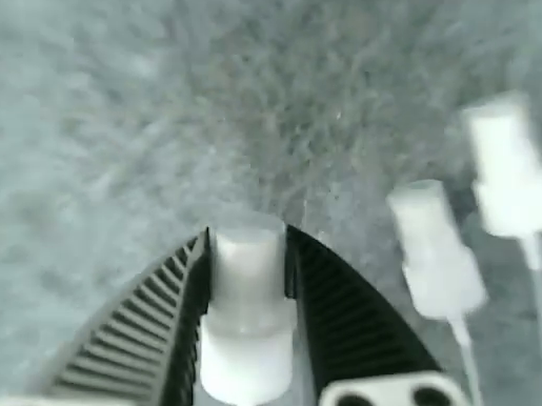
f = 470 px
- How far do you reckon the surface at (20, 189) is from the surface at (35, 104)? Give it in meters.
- 0.027 m
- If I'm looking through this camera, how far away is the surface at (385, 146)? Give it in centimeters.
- 13.6 cm
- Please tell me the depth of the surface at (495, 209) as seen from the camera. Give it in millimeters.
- 128 mm
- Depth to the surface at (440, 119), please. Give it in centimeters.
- 13.3 cm
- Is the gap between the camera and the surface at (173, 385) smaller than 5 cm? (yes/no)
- no
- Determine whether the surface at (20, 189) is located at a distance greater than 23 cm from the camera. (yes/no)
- no
